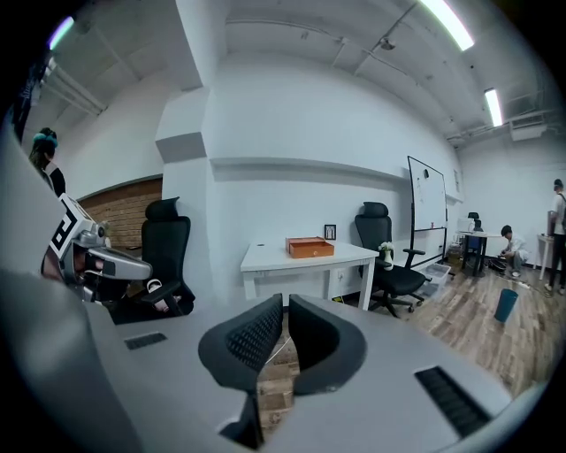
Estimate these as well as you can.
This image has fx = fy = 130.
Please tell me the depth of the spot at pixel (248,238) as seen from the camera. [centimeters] Somewhere near 121.0 cm.
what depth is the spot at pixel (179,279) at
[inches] I'd say 30.1 in.
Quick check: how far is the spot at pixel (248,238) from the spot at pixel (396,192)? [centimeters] Looks like 205.6 cm.
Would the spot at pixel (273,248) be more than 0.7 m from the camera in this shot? yes
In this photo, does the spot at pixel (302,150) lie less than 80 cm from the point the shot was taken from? no
